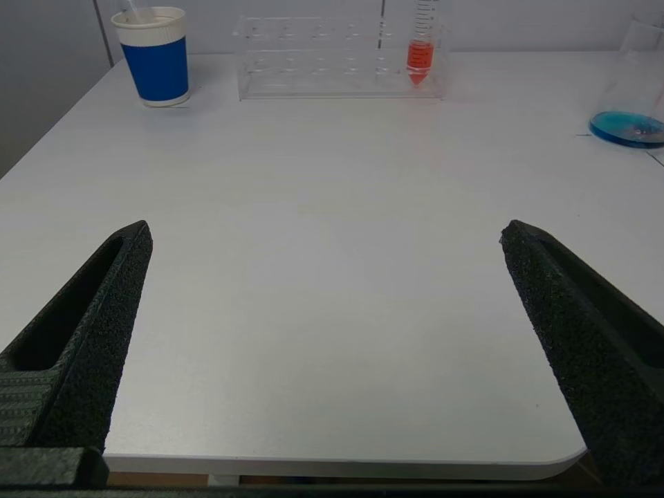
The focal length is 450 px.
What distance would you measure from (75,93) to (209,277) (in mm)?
617

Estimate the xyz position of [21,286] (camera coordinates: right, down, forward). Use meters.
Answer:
(-0.211, 0.026, 0.284)

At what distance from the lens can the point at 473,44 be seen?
0.675m

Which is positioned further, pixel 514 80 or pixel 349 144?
pixel 514 80

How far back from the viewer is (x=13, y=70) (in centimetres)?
68.8

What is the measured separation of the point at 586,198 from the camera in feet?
1.235

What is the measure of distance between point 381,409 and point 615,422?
15.9 cm

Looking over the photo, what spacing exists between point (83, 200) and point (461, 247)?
0.306 m

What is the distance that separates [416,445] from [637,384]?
15.8cm

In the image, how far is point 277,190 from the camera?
375mm

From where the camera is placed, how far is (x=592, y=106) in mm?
511

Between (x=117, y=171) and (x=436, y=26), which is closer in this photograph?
(x=117, y=171)

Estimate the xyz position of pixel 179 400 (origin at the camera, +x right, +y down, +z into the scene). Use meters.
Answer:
(-0.080, 0.080, 0.228)

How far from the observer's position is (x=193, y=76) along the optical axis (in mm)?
570

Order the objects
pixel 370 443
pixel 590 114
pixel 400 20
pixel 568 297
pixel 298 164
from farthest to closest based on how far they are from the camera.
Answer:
pixel 400 20, pixel 590 114, pixel 298 164, pixel 370 443, pixel 568 297

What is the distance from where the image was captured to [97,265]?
94mm

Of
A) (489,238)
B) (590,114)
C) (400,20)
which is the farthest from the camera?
(400,20)

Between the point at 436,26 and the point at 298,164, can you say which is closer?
the point at 298,164

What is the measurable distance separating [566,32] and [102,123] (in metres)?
0.648

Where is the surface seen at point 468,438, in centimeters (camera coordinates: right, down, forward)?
(6.5, 9.1, 22.0)

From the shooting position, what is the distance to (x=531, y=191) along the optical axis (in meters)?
0.384

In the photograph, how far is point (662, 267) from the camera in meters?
0.317

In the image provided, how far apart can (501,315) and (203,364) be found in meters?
0.180
